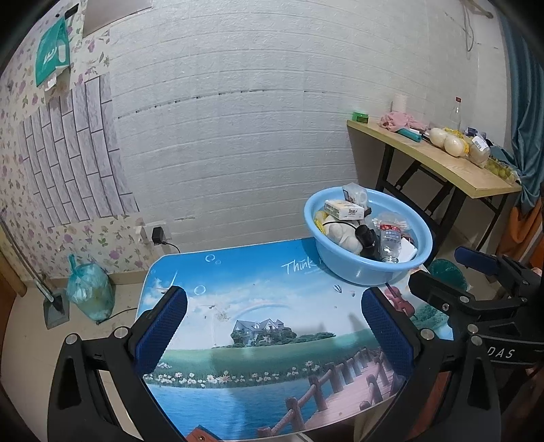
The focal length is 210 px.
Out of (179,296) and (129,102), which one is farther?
(129,102)

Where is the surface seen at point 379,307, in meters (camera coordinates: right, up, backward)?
(0.051, -0.038, -0.086)

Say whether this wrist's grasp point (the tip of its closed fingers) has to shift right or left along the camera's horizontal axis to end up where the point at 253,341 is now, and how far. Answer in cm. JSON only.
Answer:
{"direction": "left", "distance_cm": 2.9}

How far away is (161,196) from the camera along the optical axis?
0.74 meters

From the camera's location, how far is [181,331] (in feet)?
0.90

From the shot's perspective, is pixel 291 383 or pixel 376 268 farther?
pixel 376 268

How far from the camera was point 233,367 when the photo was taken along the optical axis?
0.766ft

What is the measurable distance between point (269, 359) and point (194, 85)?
0.75 meters

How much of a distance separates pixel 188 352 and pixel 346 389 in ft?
0.75

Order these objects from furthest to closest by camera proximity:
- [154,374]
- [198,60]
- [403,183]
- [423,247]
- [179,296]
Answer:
[403,183], [198,60], [423,247], [154,374], [179,296]

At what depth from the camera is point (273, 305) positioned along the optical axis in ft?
1.05

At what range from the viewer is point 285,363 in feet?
0.79

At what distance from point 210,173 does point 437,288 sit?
0.77 m

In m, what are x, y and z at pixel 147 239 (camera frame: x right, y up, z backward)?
(-0.573, -0.055, -0.827)

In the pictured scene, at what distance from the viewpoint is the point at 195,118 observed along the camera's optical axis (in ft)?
1.98

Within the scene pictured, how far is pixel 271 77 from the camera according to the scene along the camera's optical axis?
0.57m

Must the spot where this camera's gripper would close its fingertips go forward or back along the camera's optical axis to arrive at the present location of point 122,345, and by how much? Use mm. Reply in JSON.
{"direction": "back", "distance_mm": 76}

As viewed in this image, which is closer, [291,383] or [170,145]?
[291,383]

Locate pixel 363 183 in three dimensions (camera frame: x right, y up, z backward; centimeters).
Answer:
(44.0, 21.5, -93.9)

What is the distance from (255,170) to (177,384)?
72.4cm

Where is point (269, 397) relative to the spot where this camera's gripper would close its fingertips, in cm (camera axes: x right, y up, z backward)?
(-0.5, -18.1, -7.0)

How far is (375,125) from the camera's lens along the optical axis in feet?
2.19

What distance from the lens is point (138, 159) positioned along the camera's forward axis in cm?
62.2

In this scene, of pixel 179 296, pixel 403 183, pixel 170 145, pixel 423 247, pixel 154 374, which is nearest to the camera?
pixel 179 296

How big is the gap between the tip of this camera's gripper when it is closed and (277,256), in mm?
283

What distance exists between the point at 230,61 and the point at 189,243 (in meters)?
0.78
